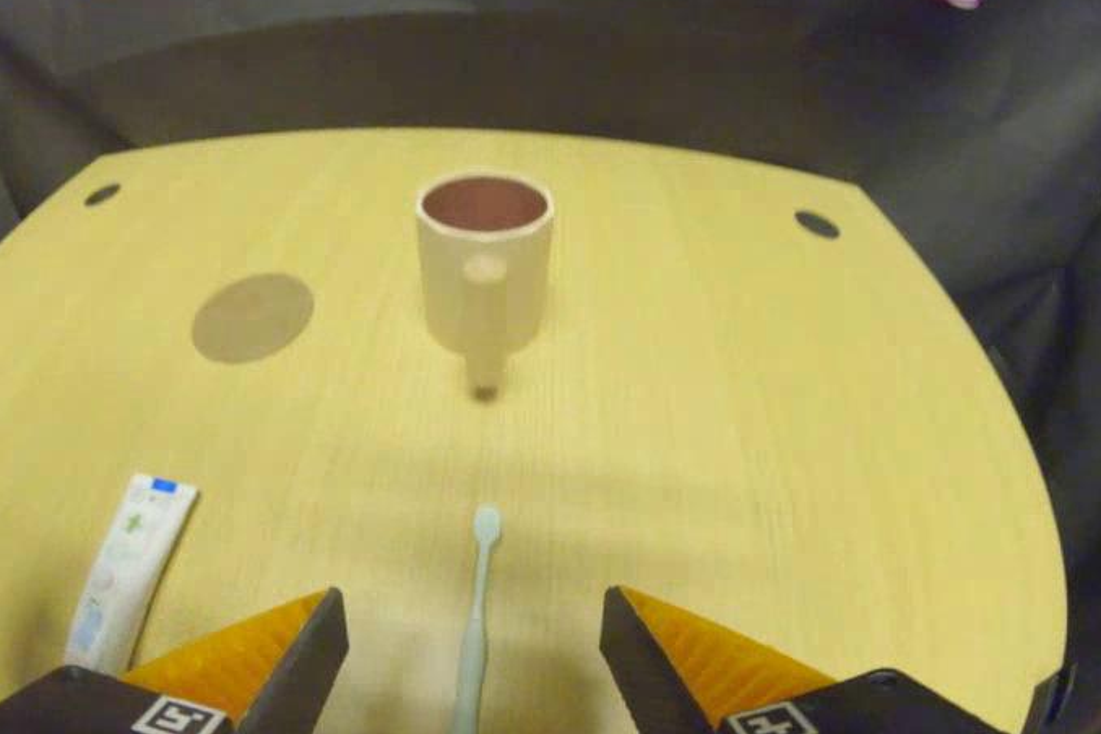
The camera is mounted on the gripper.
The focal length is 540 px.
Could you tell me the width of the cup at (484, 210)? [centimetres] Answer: 6.7
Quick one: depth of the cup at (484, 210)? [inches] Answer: 12.0
